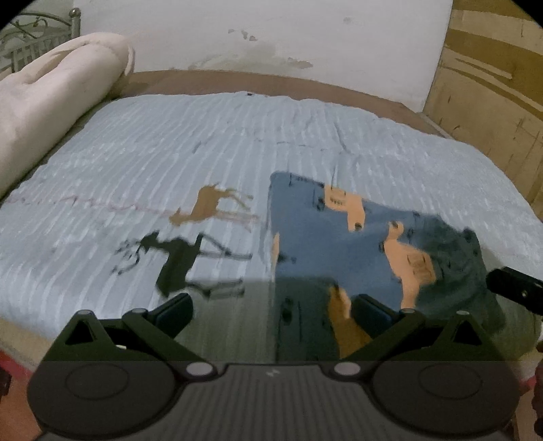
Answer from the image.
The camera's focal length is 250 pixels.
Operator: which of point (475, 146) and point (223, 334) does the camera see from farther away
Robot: Point (475, 146).
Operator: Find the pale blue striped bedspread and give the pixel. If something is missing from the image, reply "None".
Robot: (204, 142)
